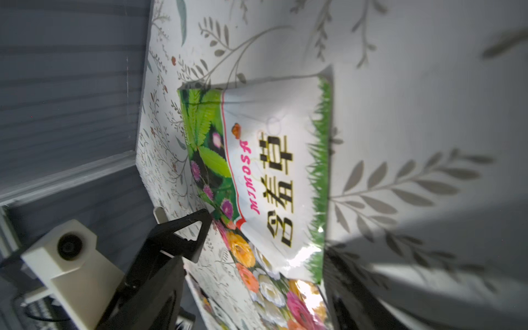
depth of the mixed-flower packet @ (257, 128): 10 cm
lateral and vertical end effector move to the mixed-flower packet @ (257, 128): 0 cm right, then 6 cm up
